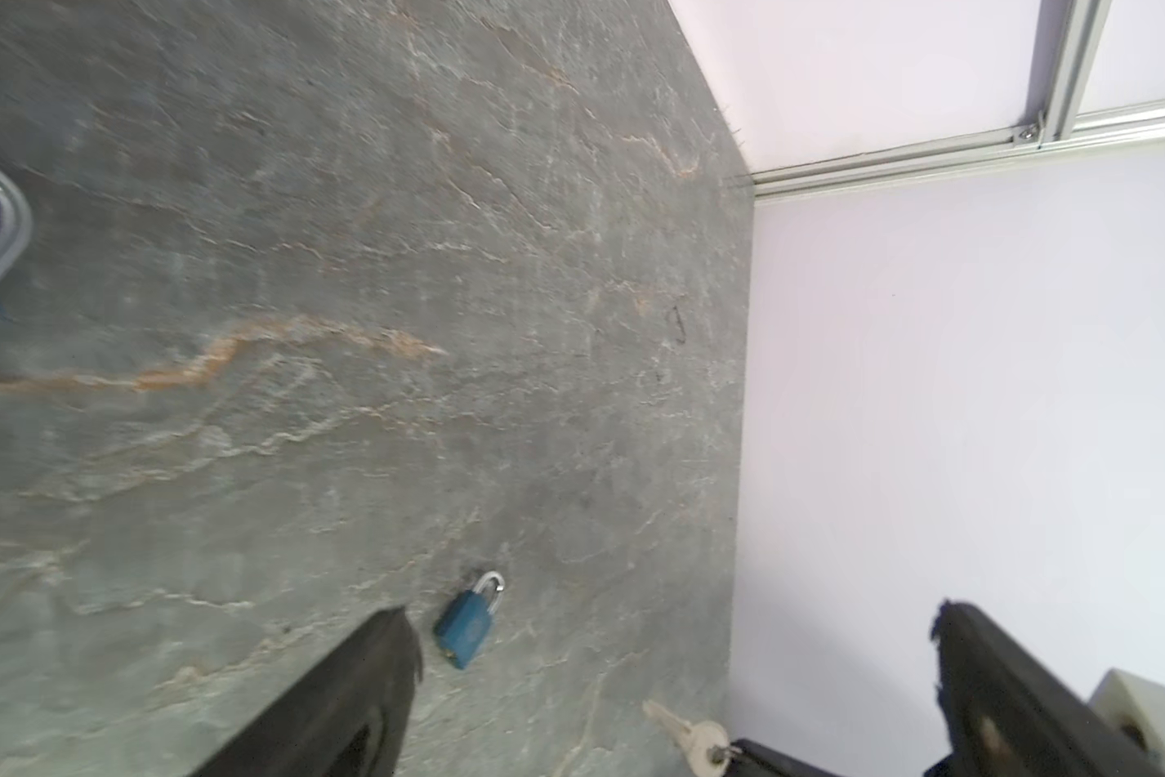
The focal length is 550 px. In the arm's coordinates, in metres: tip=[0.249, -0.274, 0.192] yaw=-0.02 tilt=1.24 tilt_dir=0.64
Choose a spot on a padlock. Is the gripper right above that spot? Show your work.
Padlock: pixel (466, 622)
Spot straight below the gripper: (109, 552)
Gap right in the picture ≈ 0.136 m
Gap up in the picture ≈ -0.057 m
Picture right, in the arm's axes = (cos(yaw), sin(yaw)) = (cos(-0.02), sin(-0.02)) = (1.000, -0.020)
Picture up, in the arm's axes = (-sin(yaw), cos(yaw)) = (0.020, 1.000)
Move = gap right · picture right + gap up · picture up = 0.136 · (1.000, -0.020) + (-0.057) · (0.020, 1.000) = (0.135, -0.060) m
New position = tip + move = (0.249, -0.274) + (0.135, -0.060) = (0.384, -0.334) m
Distance to move = √(0.135² + (-0.060)²) = 0.148 m
Lined up (within 0.02 m)? 0.148 ≥ 0.02, so no
